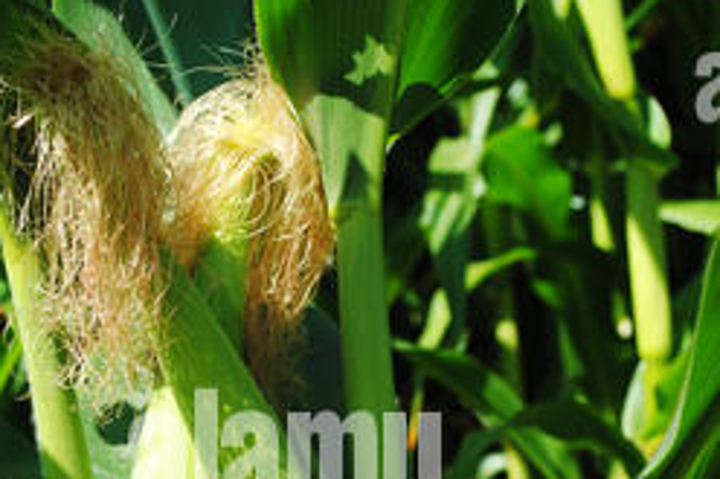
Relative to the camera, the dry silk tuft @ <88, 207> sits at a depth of eight hundred seventy-seven millimetres.
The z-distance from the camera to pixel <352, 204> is nine hundred seven millimetres.
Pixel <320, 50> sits eight hundred eighty-three millimetres from the camera.
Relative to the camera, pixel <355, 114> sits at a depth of eight hundred ninety-eight millimetres.
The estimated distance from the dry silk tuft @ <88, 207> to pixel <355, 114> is one hundred twelve millimetres.
